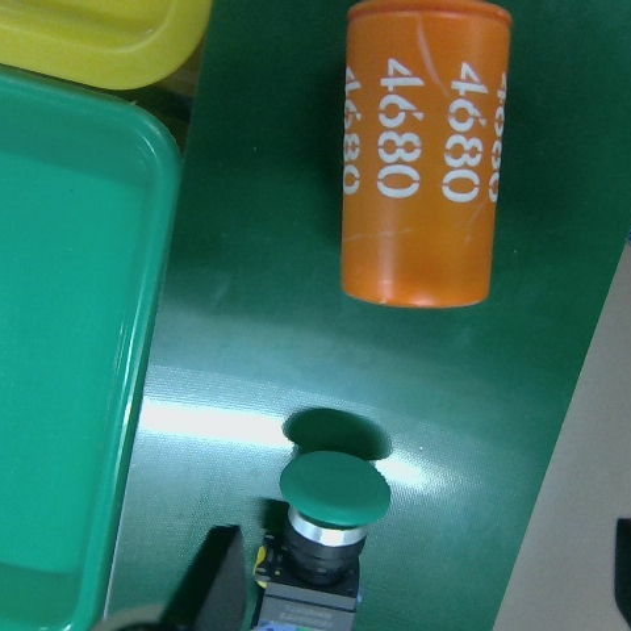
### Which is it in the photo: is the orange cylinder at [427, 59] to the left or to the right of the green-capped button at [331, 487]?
Right.

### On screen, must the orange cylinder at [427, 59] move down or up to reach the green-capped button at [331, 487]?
Down.

